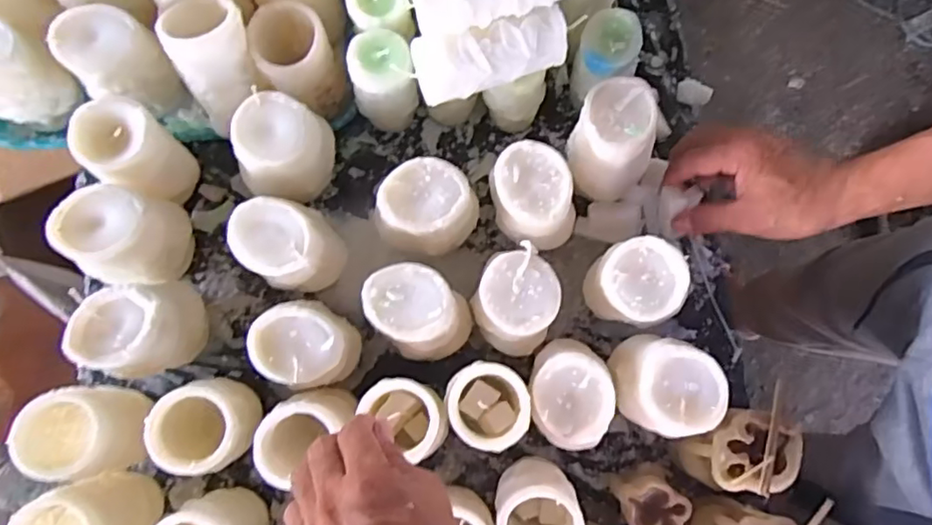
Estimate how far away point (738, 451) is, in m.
0.448
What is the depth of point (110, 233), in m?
0.446
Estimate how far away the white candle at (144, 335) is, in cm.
46.5
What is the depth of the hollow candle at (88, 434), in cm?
45.7
